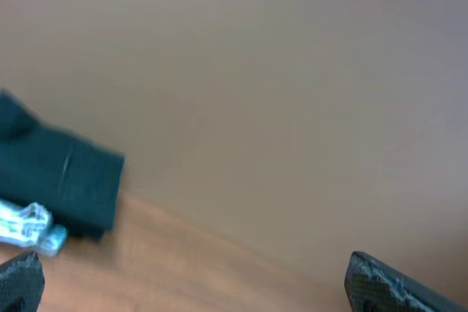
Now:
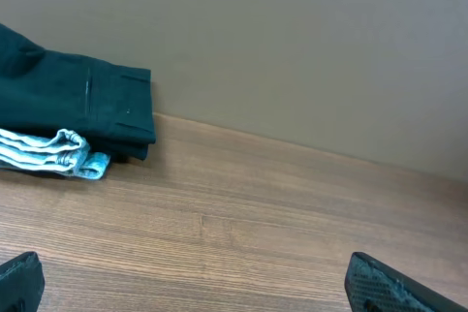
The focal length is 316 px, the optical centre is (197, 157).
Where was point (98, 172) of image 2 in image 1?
[54, 245]
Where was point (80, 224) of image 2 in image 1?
hidden
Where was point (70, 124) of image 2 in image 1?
[42, 198]
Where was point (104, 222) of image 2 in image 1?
[46, 297]
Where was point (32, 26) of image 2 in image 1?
[32, 96]
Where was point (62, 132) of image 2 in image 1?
[33, 205]
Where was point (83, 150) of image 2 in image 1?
[47, 225]
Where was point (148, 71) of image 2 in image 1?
[122, 159]
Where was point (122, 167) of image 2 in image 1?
[77, 245]
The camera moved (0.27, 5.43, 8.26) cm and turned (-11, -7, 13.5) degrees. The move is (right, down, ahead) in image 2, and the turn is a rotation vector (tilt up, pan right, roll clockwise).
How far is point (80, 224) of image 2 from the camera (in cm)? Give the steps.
Match in image 1: hidden, so can't triangulate
Estimated depth ≈ 32.3 cm
